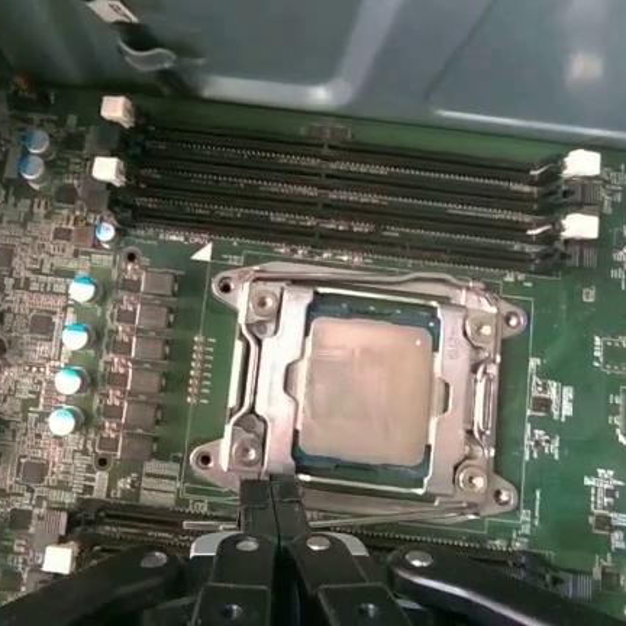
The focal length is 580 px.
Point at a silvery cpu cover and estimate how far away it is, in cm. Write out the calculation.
Location: (268, 367)
Endpoints: (231, 384), (495, 406)
Span in the image = √((495 − 231)² + (406 − 384)²) = 265 px
True span ≈ 8.2 cm
Distance = focal length × true span / span in the image = 580 × 8.2 / 265 = 17.9 cm
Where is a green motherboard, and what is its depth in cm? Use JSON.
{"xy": [21, 351], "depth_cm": 18.5}
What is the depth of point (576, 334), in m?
0.187
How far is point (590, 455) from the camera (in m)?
0.181
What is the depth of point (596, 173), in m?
0.176
